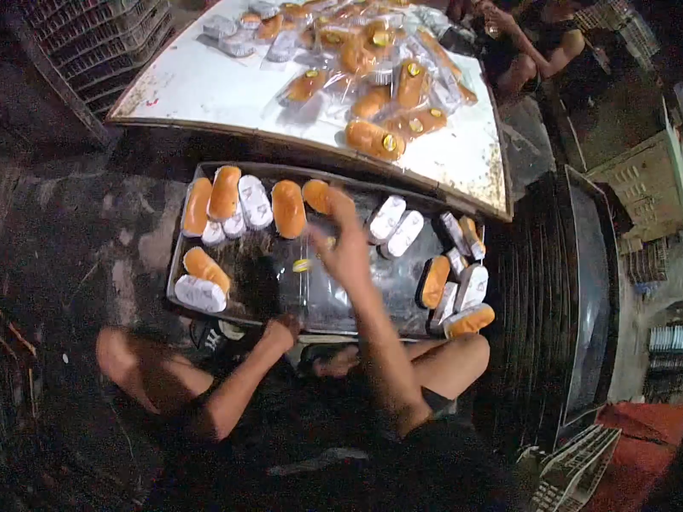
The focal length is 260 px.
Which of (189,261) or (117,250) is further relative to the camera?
(117,250)

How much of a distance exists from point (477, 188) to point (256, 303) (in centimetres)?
65.5

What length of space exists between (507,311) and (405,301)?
444mm

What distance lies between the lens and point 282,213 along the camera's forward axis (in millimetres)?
617

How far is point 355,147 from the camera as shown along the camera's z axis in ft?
1.81

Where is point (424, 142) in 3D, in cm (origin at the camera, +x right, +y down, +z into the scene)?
(22.3, -30.0, 63.0)

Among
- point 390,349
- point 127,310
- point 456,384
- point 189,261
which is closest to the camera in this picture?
point 390,349

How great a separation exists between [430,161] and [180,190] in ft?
2.52

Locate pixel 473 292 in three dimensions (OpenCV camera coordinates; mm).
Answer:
(356, 95, 637)

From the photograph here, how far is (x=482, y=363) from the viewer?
1.608ft

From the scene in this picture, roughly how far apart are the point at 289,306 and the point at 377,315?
12.85 inches

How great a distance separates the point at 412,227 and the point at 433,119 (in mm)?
307

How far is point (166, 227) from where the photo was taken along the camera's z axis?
2.335 ft

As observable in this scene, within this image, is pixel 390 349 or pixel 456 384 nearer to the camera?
pixel 390 349

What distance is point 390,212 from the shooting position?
66.4 cm

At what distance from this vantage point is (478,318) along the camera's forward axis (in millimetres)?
591

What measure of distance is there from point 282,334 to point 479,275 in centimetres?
52.0

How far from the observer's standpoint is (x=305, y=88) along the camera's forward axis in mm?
561

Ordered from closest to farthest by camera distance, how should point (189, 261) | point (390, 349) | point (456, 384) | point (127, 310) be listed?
point (390, 349) < point (456, 384) < point (189, 261) < point (127, 310)

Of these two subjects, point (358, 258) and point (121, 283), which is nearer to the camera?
point (358, 258)

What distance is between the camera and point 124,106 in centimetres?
47.2

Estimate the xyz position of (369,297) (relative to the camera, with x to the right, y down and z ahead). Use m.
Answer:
(0.037, 0.054, 0.338)

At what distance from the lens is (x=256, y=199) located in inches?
23.90
